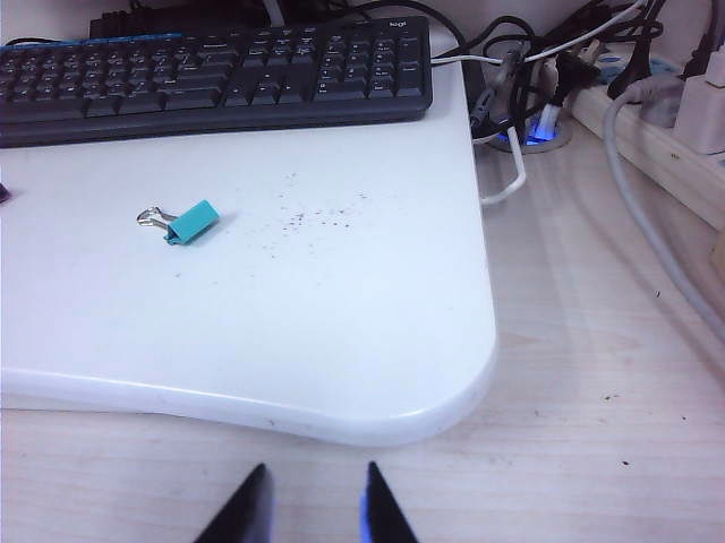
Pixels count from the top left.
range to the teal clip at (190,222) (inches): 10.5
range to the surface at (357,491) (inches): 8.7
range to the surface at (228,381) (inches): 7.9
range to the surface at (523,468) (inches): 8.8
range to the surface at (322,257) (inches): 9.9
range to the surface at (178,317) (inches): 9.0
